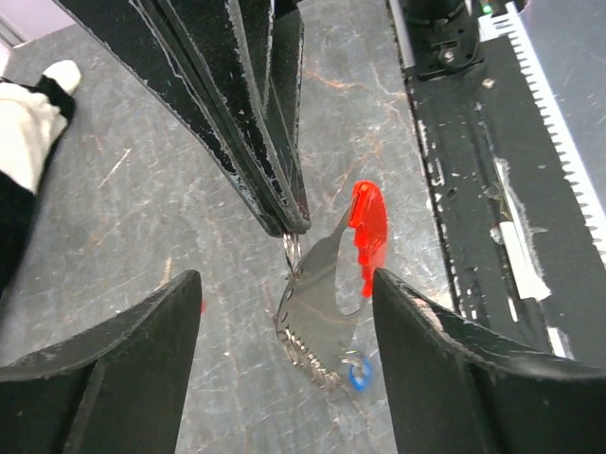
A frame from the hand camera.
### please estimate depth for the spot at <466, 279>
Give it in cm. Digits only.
35.7

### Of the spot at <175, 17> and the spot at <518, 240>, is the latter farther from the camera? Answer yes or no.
Yes.

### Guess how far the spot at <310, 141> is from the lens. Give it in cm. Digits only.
47.1

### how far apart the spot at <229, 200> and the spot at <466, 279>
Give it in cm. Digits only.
26.2

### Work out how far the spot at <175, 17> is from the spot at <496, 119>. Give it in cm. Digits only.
39.0

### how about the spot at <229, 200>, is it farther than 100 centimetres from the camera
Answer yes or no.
No.

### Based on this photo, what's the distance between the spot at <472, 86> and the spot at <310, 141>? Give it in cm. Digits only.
18.1

